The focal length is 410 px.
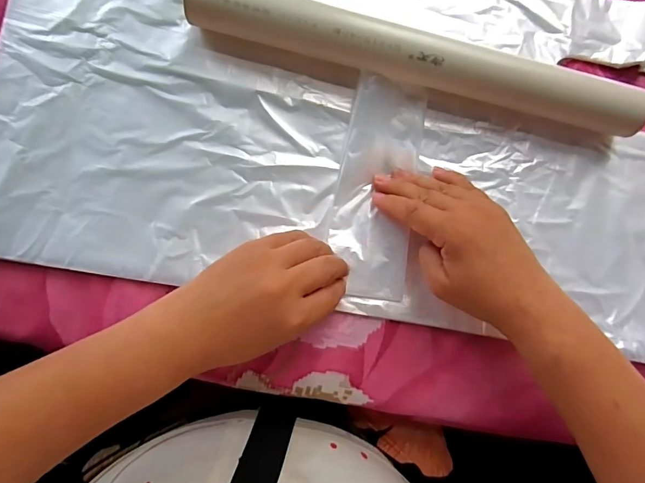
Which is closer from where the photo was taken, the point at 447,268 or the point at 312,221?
the point at 447,268

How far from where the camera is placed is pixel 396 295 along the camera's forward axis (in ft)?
1.054

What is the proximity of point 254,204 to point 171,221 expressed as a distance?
0.208 feet

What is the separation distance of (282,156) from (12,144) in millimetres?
197

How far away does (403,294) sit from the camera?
12.67 inches

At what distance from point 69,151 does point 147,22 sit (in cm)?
11.8

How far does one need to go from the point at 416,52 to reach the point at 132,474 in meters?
0.381

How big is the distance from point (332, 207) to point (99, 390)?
0.620ft

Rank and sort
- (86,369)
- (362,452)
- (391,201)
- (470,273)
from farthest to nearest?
(362,452)
(391,201)
(470,273)
(86,369)

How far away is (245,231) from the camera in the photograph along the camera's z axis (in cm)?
32.5

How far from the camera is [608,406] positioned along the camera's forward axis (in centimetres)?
24.6

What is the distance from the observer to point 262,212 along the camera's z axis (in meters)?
0.326

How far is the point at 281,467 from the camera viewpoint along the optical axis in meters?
0.322

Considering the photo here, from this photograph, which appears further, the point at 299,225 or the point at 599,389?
the point at 299,225

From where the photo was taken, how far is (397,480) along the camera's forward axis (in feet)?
1.154

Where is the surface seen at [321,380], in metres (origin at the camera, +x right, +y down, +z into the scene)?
(0.000, 0.106, 0.328)

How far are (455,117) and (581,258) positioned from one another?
6.15 inches

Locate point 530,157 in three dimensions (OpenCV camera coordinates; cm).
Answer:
(17.2, -7.0, 33.0)

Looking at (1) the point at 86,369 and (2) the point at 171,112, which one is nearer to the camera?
(1) the point at 86,369

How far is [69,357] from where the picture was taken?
0.814ft

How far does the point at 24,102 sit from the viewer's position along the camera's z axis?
318mm

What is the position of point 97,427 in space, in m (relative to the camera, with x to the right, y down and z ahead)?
(-0.130, 0.108, 0.257)

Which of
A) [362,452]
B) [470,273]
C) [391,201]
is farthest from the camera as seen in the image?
[362,452]
